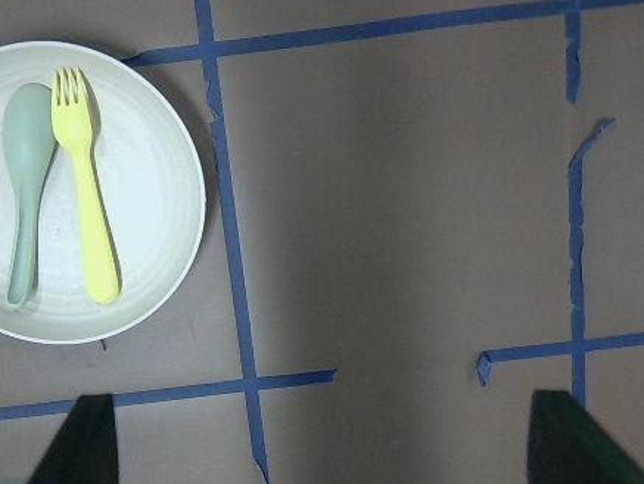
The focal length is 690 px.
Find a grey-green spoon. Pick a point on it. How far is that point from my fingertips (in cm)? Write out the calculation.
Where the fingertips would meet: pixel (321, 409), depth ≈ 15.9 cm
Grey-green spoon: pixel (28, 139), depth ≈ 45.3 cm
Forward = object depth - fingertip depth = 45.3 - 15.9 = 29.4 cm
Right of the fingertips ≈ -17.1 cm
Down from the fingertips ≈ -10.6 cm
Distance = √(forward² + right² + down²) = √(29.4² + (-17.1)² + (-10.6)²) = 35.6 cm
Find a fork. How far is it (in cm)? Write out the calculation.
Location: (71, 92)
Opposite edges: (63, 68), (102, 303)
Size in pixels = √((102 - 63)² + (303 - 68)²) = 238 px
Physical size ≈ 15.9 cm
Distance = focal length × physical size / size in pixels = 690 × 15.9 / 238 = 46.1 cm
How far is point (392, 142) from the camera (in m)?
0.465
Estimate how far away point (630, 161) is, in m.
0.468
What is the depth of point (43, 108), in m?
0.452
